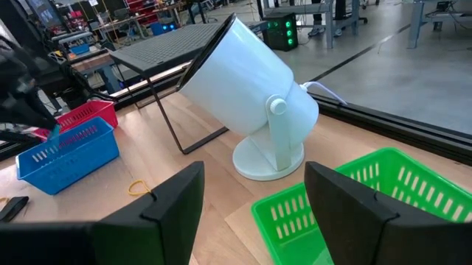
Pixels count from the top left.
In the image, the sideways direction away from the green basket at (387, 170) for the gripper is left.
Left/right direction to push the green basket at (387, 170) to the blue basket at (60, 161): left.
toward the green basket at (387, 170), the camera-relative depth direction for the blue basket at (60, 161): closer
